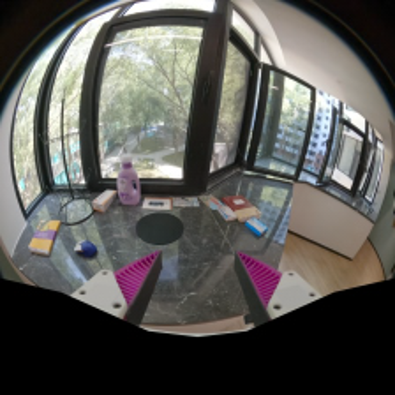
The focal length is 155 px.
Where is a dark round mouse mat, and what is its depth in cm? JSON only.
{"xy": [159, 228], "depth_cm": 67.4}
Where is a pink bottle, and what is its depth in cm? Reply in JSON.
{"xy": [127, 180], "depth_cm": 72.0}
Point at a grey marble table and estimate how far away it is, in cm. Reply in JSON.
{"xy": [198, 256], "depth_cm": 56.5}
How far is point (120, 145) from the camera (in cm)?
77.0
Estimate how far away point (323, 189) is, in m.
1.544
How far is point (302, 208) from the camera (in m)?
1.834
